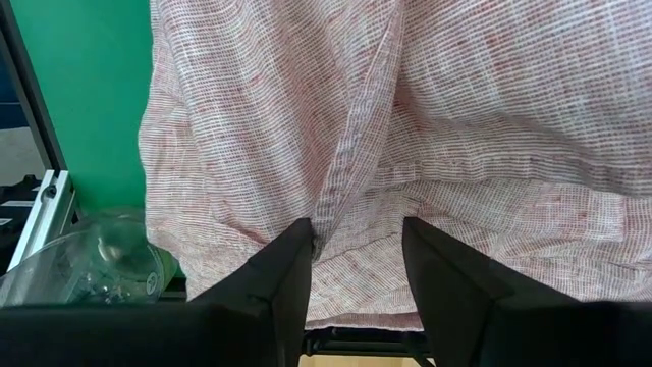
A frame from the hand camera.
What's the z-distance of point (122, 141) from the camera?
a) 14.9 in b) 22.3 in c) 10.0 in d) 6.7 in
c)

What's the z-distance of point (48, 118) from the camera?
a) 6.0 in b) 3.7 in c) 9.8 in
c)

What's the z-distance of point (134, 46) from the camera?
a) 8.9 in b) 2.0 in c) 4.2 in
a)

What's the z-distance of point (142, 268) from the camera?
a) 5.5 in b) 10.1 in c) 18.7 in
b)

